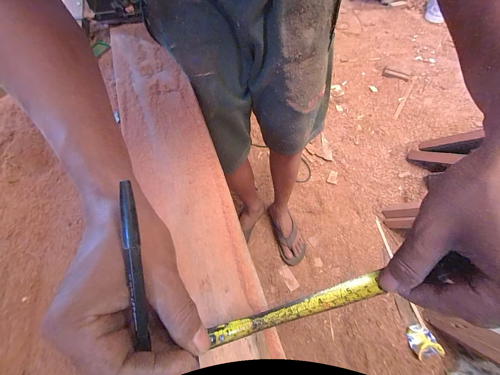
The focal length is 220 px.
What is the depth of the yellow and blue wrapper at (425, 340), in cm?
72.1
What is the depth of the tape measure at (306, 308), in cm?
17.5
